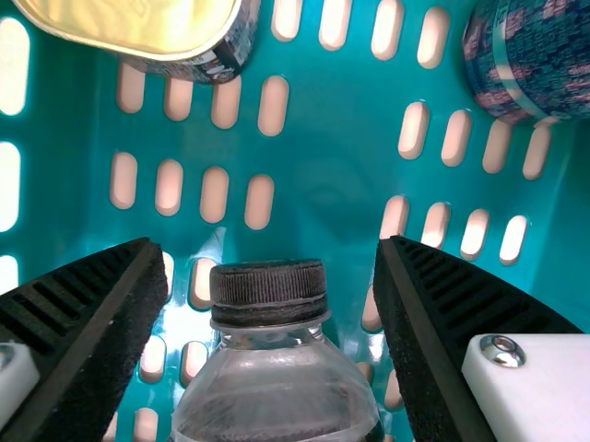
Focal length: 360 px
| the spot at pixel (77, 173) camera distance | 13.0 cm. |
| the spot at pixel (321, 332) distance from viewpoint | 11.9 cm. |
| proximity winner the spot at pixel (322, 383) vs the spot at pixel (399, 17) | The spot at pixel (322, 383). |
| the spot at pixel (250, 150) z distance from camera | 13.8 cm. |
